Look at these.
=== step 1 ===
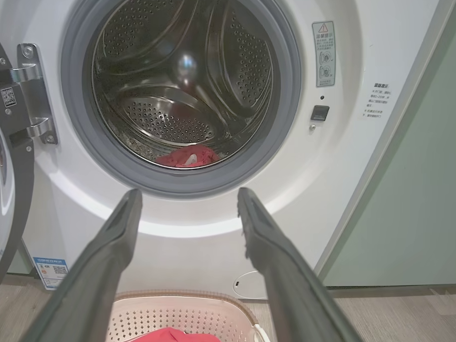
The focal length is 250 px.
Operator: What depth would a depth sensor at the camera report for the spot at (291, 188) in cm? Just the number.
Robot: 43.6
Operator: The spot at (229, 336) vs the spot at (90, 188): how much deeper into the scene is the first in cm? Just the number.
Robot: 8.9
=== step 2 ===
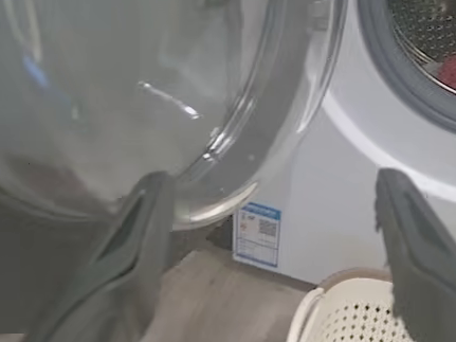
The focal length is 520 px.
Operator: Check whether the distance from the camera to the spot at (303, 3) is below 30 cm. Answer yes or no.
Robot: No
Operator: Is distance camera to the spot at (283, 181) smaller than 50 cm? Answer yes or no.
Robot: No
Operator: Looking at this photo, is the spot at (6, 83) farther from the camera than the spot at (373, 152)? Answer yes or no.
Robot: No
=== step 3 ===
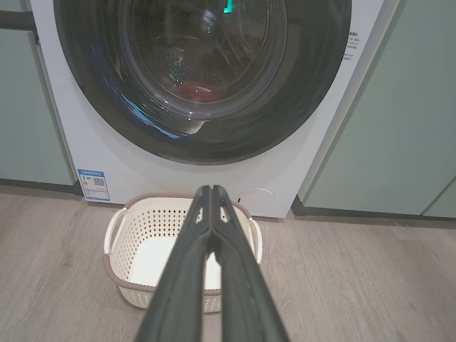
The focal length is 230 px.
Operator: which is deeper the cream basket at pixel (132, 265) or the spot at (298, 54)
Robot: cream basket at pixel (132, 265)
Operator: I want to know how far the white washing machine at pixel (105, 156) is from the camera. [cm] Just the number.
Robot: 56.3
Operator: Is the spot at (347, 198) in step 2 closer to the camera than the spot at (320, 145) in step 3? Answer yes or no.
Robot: No
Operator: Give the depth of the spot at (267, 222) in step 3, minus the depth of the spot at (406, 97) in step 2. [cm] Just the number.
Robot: 18.0
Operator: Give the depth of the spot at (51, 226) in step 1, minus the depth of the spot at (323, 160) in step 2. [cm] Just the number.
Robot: -22.6
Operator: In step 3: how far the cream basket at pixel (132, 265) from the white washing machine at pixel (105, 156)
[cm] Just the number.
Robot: 27.3
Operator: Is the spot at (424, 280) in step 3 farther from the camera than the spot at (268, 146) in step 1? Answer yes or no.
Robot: Yes
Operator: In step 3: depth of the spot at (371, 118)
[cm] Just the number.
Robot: 52.8
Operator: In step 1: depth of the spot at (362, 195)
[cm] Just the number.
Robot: 46.5
